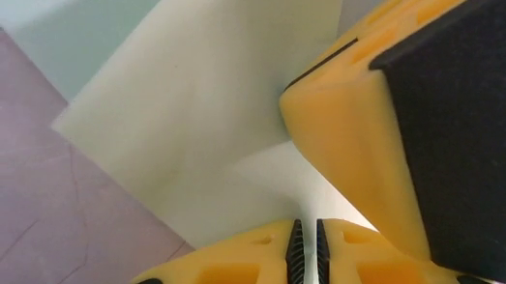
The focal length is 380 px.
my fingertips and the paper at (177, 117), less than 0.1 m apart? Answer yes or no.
Yes
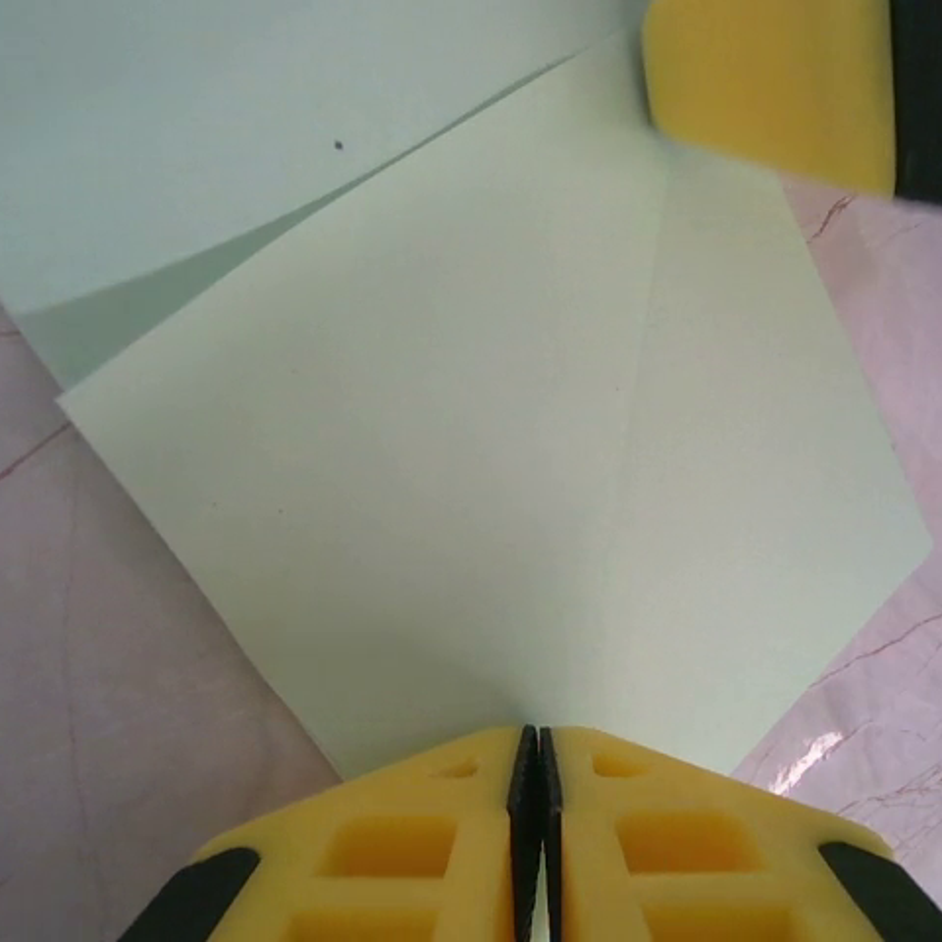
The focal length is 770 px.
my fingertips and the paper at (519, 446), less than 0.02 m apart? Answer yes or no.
No
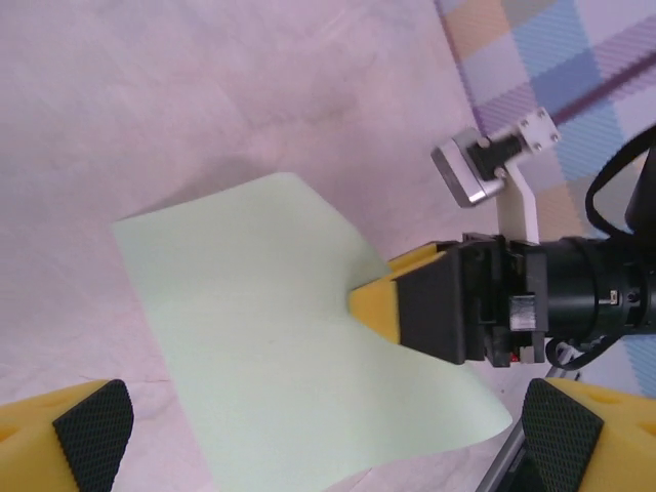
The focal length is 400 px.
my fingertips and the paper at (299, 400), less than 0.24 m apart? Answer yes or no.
Yes
